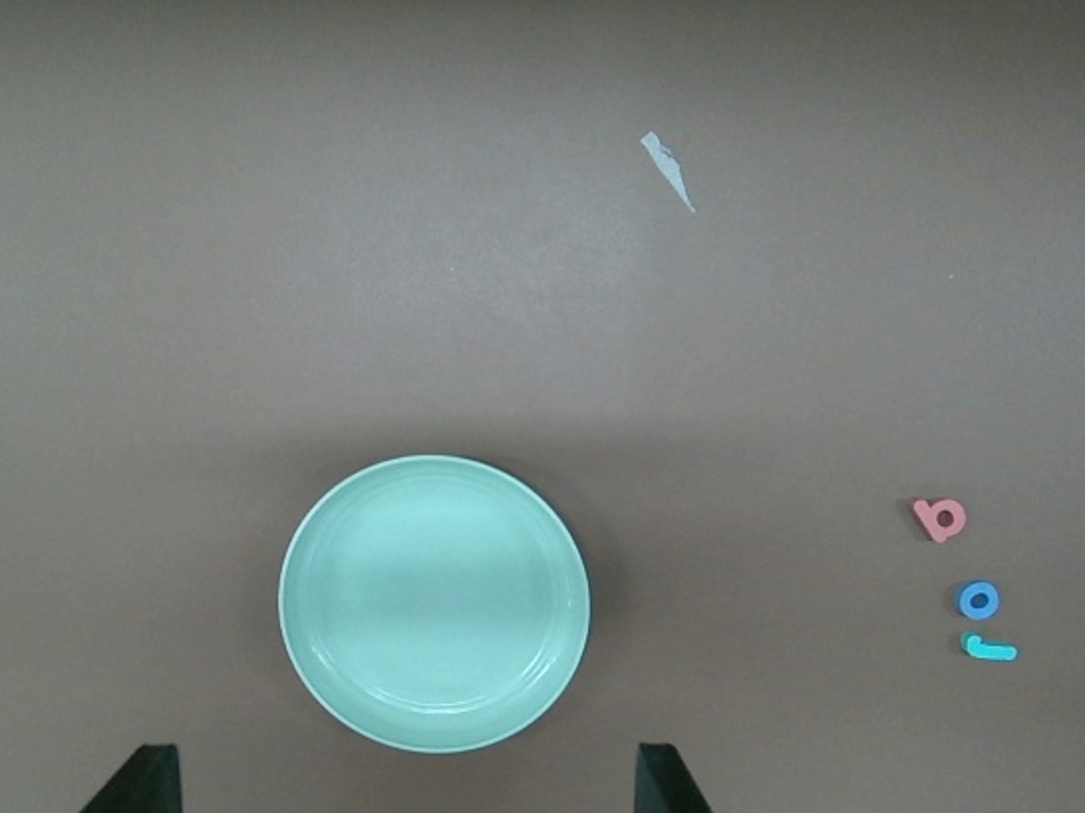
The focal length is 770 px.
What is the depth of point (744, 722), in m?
0.522
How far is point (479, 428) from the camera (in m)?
0.498
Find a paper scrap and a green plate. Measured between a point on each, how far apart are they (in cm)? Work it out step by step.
Paper scrap: pixel (658, 152), depth ≈ 46.2 cm
Green plate: pixel (434, 579), depth ≈ 51.2 cm
Gap across the image ≈ 29.8 cm
Depth gap = 51.2 - 46.2 = 5.0 cm
Straight-line distance = sqrt(gap across the image^2 + depth gap^2) = sqrt(29.8^2 + 5.0^2) = 30.2 cm
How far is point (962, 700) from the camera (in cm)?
51.1
